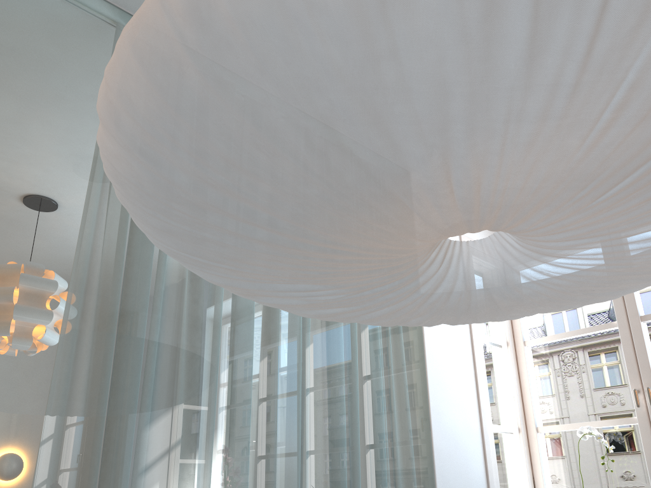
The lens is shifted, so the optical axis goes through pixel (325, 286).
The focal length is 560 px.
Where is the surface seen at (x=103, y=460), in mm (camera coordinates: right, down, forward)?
(-657, 515, 1662)

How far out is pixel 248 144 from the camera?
800mm

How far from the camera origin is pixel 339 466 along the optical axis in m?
2.29

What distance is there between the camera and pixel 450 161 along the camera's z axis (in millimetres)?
789

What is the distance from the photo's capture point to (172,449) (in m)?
1.82

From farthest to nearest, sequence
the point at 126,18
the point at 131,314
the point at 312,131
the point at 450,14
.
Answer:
the point at 126,18, the point at 131,314, the point at 312,131, the point at 450,14

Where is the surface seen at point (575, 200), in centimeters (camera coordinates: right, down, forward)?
(39, -13, 87)

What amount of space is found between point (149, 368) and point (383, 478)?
118cm

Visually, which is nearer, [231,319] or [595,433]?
[231,319]

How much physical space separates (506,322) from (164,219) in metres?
2.95

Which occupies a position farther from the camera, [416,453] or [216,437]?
[416,453]

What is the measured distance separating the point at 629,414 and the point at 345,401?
61317 mm

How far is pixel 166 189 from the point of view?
95 cm

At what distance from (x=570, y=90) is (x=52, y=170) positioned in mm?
1621

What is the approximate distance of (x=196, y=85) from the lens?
2.45 feet

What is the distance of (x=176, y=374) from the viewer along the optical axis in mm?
1902

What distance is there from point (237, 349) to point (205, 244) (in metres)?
1.05

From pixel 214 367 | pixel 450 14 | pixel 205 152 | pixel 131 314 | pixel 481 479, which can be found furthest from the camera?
pixel 481 479

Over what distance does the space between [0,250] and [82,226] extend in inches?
10.3

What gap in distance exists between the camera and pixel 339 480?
2273 millimetres

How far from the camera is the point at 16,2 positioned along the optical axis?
1865 mm

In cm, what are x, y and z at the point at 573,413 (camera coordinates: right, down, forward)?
(2582, 1333, 5863)

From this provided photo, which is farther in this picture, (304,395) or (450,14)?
(304,395)
